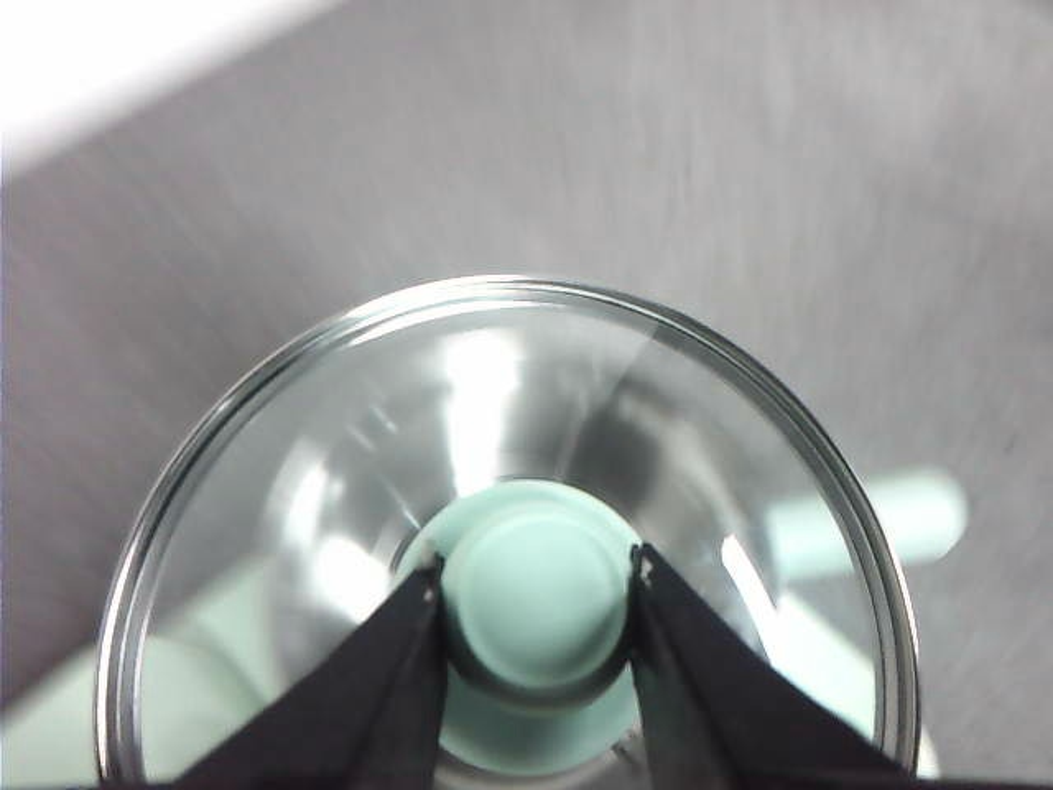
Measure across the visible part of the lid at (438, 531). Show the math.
Physical size ≈ 15.1 cm
Edge pixels: (134, 531), (879, 531)
Size in pixels = 879 - 134 = 745 px
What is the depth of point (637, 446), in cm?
17.7
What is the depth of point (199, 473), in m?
0.16
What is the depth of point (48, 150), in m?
0.45
